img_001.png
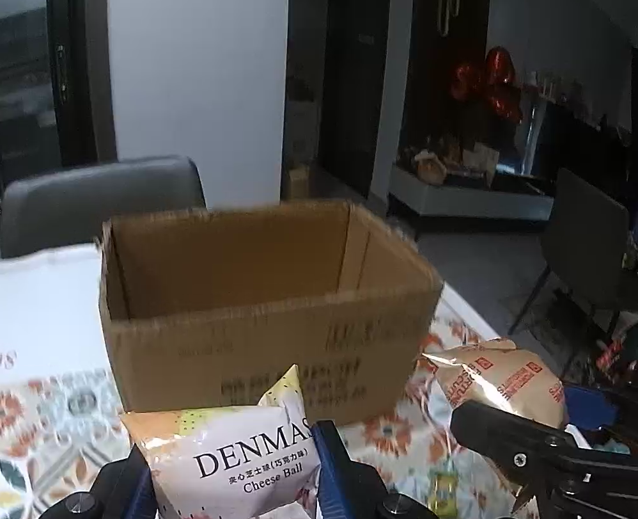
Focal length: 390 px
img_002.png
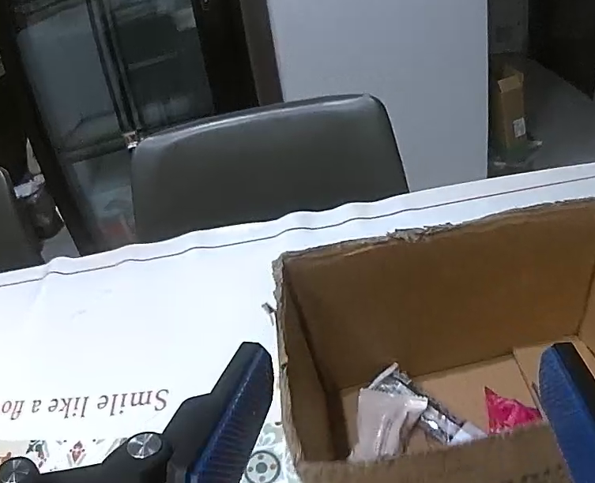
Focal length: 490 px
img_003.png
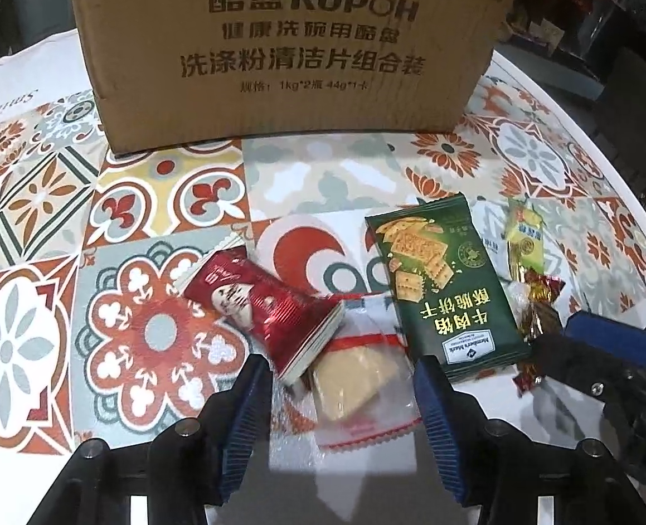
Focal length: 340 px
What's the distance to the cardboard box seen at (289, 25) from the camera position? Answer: around 0.14 meters
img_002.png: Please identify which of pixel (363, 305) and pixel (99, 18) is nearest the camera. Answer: pixel (363, 305)
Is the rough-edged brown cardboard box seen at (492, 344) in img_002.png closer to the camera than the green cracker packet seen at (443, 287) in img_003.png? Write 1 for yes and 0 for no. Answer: 0
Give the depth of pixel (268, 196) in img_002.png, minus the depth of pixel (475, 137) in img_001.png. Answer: -1.95 meters
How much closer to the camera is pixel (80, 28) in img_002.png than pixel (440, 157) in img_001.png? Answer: 1.25 meters
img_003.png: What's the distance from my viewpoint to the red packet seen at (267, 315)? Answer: around 0.12 meters
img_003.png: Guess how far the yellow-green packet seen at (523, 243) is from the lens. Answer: around 0.17 meters
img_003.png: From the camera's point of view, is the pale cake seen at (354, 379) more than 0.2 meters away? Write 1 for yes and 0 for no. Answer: 0
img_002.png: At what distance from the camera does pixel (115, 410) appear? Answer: around 0.42 meters
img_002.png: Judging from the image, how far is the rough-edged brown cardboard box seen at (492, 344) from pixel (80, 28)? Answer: around 1.41 meters
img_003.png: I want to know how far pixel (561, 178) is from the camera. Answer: around 0.23 meters
